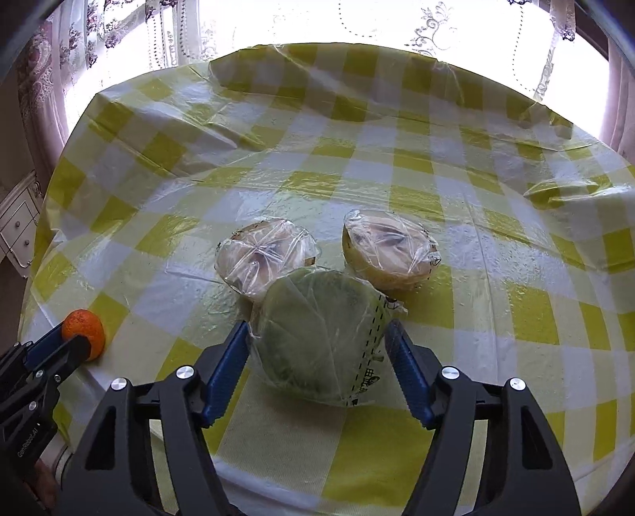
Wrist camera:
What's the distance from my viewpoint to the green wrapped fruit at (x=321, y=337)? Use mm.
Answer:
100 mm.
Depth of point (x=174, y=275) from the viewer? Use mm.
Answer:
171 mm.
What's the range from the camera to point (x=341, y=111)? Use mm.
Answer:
362 mm.
